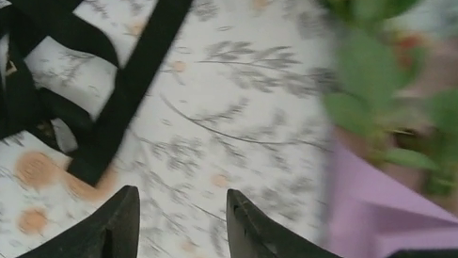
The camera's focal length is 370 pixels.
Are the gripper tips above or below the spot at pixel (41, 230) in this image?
Above

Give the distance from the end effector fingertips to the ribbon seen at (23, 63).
Approximately 16.8cm

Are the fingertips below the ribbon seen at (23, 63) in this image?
Yes

